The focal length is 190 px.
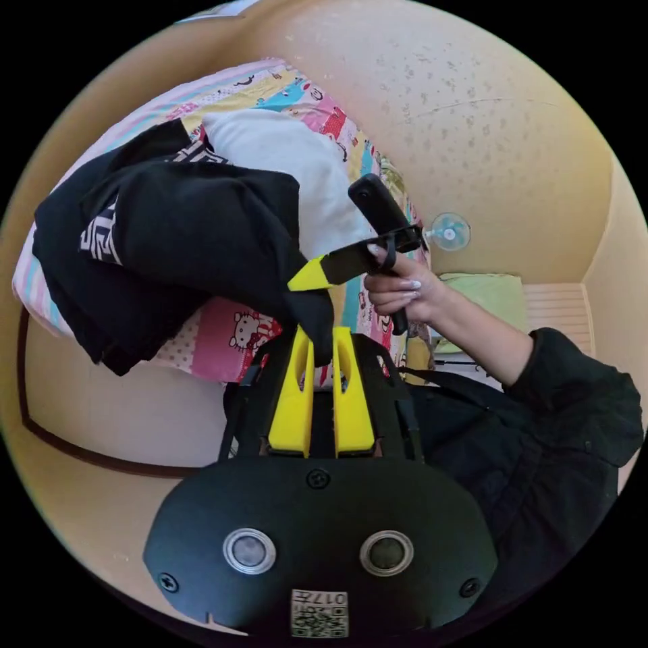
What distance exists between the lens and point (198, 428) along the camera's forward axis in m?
0.781

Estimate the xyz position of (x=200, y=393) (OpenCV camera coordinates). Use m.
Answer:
(-0.638, 0.317, 0.809)

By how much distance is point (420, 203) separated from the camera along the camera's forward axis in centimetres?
141.2

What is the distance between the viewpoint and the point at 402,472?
47mm

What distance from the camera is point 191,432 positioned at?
74.9cm

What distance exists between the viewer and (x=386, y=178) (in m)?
1.000

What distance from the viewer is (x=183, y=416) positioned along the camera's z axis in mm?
733

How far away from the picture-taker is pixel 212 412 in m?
0.842

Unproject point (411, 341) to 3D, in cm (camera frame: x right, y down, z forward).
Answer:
(52.5, 7.1, 110.7)

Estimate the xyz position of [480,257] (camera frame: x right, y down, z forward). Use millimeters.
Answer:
(1890, -892, 1762)

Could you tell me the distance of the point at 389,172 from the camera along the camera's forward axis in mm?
1009

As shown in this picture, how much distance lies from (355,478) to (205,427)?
1.105 m

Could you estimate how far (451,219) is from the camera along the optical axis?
1243mm

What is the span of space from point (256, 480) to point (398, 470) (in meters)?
0.043
